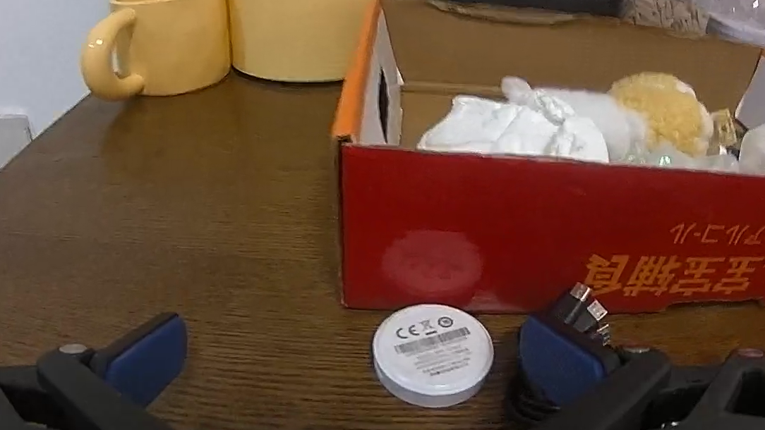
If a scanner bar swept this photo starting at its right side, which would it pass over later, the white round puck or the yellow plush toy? The white round puck
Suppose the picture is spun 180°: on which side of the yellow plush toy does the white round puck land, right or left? Right
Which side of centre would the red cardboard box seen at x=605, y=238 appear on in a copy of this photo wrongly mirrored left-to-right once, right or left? Left
